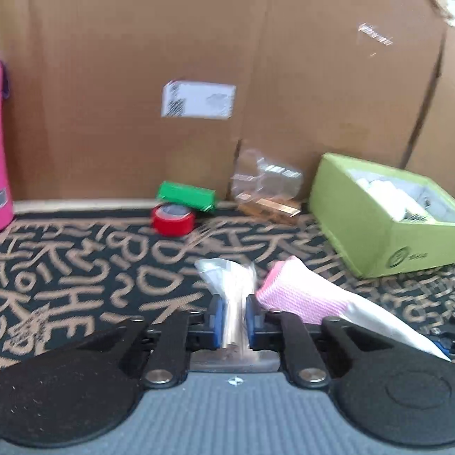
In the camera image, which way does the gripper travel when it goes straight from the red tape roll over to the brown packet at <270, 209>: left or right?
right
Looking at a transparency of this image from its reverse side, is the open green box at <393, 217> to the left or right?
left
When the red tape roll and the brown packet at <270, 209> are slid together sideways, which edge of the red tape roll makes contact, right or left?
right
